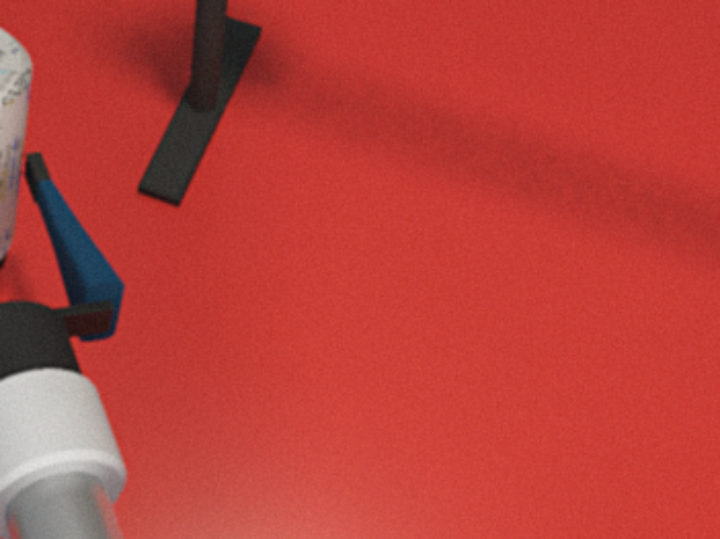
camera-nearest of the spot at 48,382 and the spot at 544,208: spot at 48,382
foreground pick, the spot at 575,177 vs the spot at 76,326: spot at 76,326
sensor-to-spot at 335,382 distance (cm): 76
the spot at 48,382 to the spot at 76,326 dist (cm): 7
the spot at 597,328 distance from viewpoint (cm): 81
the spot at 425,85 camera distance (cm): 88
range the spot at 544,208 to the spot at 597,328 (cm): 9
